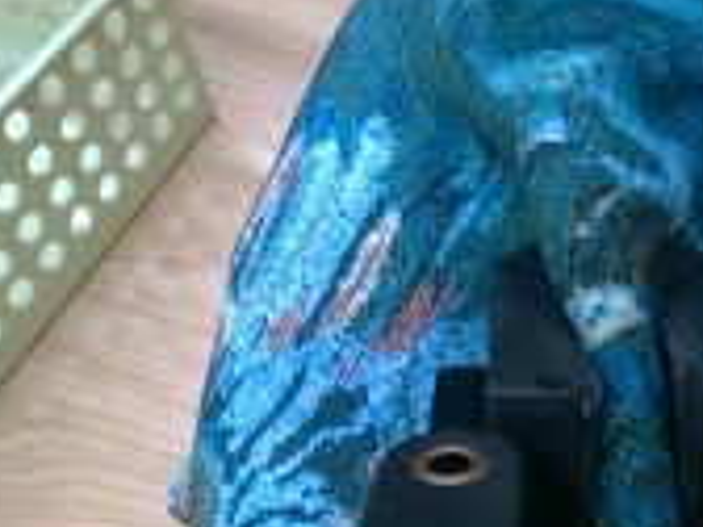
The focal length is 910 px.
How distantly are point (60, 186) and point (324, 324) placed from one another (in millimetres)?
211

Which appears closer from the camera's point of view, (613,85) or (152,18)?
(613,85)

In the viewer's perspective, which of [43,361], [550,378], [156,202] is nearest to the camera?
[550,378]

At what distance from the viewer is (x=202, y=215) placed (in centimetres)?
33.8

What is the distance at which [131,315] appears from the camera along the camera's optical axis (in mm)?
320

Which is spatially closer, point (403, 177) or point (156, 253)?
point (403, 177)

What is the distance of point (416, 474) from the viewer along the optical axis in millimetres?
69

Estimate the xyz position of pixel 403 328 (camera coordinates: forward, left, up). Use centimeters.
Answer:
(10.5, -0.6, -0.7)

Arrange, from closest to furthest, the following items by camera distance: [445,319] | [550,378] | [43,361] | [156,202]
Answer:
[550,378] < [445,319] < [43,361] < [156,202]

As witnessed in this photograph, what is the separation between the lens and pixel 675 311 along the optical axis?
0.267ft

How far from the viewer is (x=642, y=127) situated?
8.8 cm

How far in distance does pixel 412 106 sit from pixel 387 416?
0.144 ft

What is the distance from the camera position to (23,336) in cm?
31.2

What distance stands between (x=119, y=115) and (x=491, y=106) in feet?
0.78

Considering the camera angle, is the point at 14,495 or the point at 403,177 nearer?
the point at 403,177

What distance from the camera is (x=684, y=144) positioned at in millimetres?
91

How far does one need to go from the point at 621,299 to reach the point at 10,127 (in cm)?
23.1

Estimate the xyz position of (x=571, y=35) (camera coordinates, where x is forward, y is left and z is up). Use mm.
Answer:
(96, -24, 25)

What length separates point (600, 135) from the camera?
0.09m

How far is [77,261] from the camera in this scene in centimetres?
32.2

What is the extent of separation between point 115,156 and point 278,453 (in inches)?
9.08

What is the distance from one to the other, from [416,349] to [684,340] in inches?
1.31

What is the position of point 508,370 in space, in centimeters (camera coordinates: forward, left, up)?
(7.7, -1.4, -0.9)
